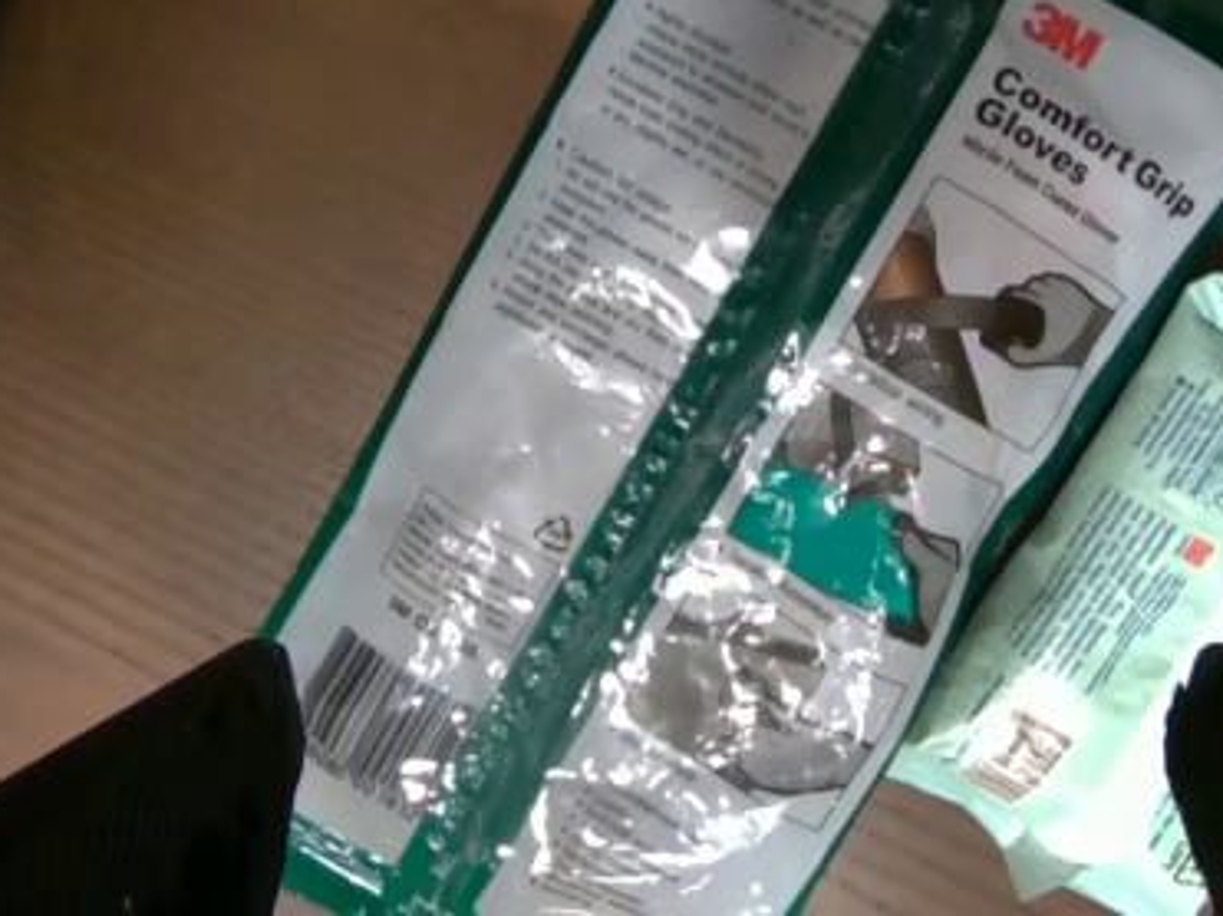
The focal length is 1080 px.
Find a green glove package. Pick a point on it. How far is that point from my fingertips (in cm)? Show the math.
Where the fingertips would meet: at (716, 703), depth ≈ 9.5 cm
Green glove package: at (977, 11), depth ≈ 21.1 cm
Forward = object depth − fingertip depth = 21.1 − 9.5 = 11.6 cm
Right of the fingertips ≈ 5.0 cm
Down from the fingertips ≈ -9.6 cm
Total distance = √(forward² + right² + down²) = √(11.6² + 5.0² + (-9.6)²) = 15.9 cm
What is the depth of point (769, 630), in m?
0.227
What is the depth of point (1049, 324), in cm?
21.7
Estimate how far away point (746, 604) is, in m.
0.226
